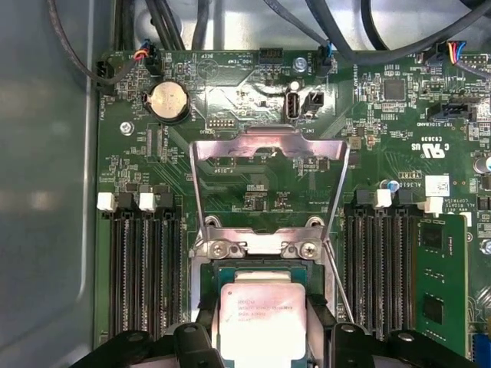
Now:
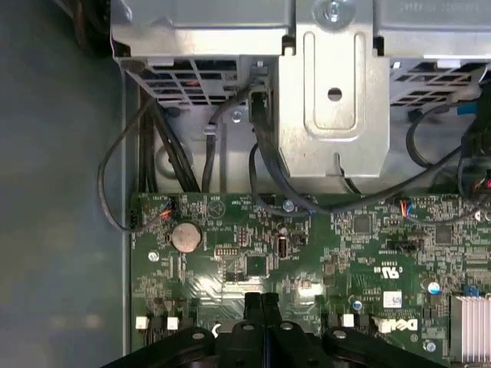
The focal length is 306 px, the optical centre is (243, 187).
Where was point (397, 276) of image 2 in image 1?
[442, 155]
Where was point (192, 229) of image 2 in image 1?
[177, 89]
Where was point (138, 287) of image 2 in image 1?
[106, 170]
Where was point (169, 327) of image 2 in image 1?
[142, 207]
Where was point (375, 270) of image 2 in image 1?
[413, 147]
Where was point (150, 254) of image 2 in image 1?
[123, 125]
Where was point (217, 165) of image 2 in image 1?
[210, 30]
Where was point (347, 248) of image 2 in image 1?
[377, 119]
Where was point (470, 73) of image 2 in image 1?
out of view
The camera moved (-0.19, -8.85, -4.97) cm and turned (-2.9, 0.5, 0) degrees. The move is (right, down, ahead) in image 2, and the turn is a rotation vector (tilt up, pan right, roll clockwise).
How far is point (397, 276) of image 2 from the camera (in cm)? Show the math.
Match in image 1: (442, 155)
Lens distortion: small
Without the rotation = (442, 155) rotated by (2.9, -0.5, 0) degrees = (440, 139)
Shift in y = 139 - 276 = -137 px
Pixels from centre = 139 - 187 = -48 px
Depth = (focal length * move down - pixels from centre * move ahead) / shift = (306 * (-8.85) - (-48) * (-4.97)) / (-137) = (-2708.1 - 238.56) / (-137) = -2946.66 / (-137) = 21.5 cm
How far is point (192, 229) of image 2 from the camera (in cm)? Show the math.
Match in image 1: (177, 89)
Lens distortion: small
Without the rotation = (177, 89) rotated by (2.9, -0.5, 0) degrees = (173, 71)
Shift in y = 71 - 229 = -158 px
Pixels from centre = 71 - 187 = -116 px
Depth = (focal length * move down - pixels from centre * move ahead) / shift = (306 * (-8.85) - (-116) * (-4.97)) / (-158) = (-2708.1 - 576.52) / (-158) = -3284.62 / (-158) = 20.8 cm
